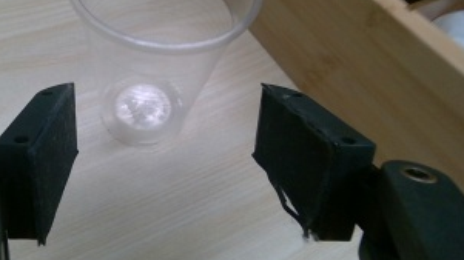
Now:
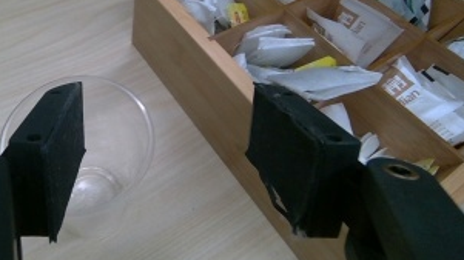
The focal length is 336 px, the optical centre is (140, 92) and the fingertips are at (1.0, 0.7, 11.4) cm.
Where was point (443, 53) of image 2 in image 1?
out of view
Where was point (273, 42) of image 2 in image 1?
out of view
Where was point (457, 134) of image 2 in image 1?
out of view
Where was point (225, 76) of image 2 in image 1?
out of view
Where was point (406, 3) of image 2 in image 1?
out of view
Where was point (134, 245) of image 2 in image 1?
[194, 162]
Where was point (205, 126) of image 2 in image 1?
[279, 45]
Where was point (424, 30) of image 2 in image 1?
out of view
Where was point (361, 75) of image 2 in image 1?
out of view
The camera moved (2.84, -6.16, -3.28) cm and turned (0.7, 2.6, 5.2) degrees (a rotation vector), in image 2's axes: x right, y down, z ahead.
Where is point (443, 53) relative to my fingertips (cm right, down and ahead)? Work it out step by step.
In image 1: out of view, so can't triangulate
Depth: about 22.8 cm
Right of the camera: about 20.8 cm
Down from the camera: about -2.7 cm
From the fingertips = (right, down, depth) - fingertips = (20.8, -2.7, 22.8) - (1.0, 0.7, 11.4) = (19.8, -3.4, 11.4) cm
Between the fingers? no
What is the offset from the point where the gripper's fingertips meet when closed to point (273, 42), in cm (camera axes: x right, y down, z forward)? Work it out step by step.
In image 1: out of view, so can't triangulate
Depth: about 22.9 cm
Right of the camera = (x - centre x) * depth / focal length = (273 - 140) * 22.9 / 336 = 9.1 cm
Down from the camera = (y - centre y) * depth / focal length = (42 - 92) * 22.9 / 336 = -3.4 cm
From the fingertips = (right, down, depth) - fingertips = (9.1, -3.4, 22.9) - (1.0, 0.7, 11.4) = (8.1, -4.1, 11.5) cm
Between the fingers? no
